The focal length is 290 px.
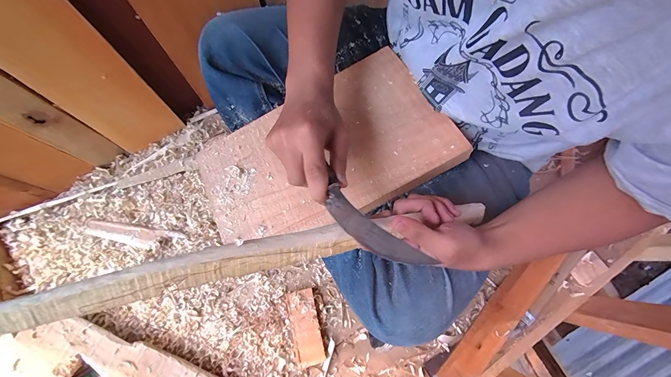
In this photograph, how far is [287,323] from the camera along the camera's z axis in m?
0.502

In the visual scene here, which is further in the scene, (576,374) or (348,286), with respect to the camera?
(576,374)

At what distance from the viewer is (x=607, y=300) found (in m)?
0.481

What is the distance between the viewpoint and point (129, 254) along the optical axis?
1.718 feet

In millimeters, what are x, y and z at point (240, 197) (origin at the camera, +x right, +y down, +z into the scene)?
(-127, 11, 384)

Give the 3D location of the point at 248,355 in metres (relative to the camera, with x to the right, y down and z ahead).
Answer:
(-0.147, 0.282, 0.485)

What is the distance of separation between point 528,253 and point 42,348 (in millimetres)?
693

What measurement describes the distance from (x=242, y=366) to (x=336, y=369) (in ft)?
0.510

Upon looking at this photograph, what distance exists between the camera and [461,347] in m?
0.460

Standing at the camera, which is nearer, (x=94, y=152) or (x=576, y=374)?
(x=94, y=152)

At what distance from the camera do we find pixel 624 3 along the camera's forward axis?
0.166 m

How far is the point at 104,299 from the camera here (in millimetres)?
174

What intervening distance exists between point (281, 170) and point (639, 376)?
1.716 m

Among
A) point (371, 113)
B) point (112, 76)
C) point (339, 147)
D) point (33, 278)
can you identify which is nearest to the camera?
point (339, 147)

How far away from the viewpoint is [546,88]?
23.5 cm

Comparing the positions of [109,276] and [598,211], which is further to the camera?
[598,211]

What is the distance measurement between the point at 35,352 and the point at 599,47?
766 millimetres

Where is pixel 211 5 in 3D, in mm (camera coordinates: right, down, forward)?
(-185, -275, 432)

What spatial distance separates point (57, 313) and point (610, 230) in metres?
0.461

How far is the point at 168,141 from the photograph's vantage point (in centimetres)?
56.9

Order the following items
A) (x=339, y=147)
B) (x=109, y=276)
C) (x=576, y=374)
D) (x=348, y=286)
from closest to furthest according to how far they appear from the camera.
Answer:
1. (x=109, y=276)
2. (x=339, y=147)
3. (x=348, y=286)
4. (x=576, y=374)

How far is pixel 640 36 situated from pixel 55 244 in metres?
0.798

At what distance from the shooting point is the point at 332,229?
0.786ft
